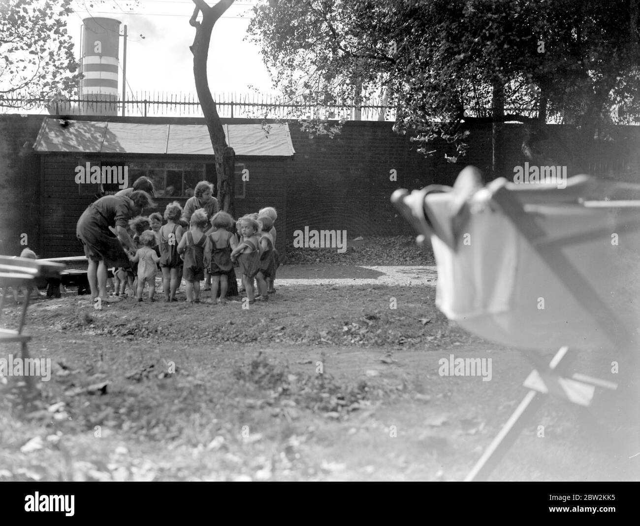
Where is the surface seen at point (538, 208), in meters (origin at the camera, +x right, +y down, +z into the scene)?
(0.81, -0.20, 2.62)

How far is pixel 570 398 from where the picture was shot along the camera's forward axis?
10.1 feet

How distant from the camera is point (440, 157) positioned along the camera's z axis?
22703 mm

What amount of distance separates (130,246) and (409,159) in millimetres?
13983

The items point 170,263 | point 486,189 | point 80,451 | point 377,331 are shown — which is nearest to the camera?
point 486,189

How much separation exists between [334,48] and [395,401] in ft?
48.8

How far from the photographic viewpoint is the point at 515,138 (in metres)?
21.7

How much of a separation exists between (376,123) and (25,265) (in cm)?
1854

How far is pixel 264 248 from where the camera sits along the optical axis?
33.9 feet

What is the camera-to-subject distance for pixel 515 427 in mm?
3074

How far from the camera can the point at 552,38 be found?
52.9 ft

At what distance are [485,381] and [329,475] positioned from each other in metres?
2.13

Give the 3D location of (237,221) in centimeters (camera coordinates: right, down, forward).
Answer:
(-129, -65, 1103)

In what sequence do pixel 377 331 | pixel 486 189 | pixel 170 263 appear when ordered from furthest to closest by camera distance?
pixel 170 263 → pixel 377 331 → pixel 486 189

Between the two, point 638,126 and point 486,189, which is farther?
point 638,126

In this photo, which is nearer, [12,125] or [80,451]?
[80,451]

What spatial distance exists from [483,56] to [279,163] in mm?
6213

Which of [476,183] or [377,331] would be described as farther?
[377,331]

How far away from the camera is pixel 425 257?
19594 mm

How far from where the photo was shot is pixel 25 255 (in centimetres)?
1084

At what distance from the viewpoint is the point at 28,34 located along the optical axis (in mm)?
13961

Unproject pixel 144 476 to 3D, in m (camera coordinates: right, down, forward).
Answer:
(-0.86, 1.05, 3.46)

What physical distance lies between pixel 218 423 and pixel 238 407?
34 centimetres
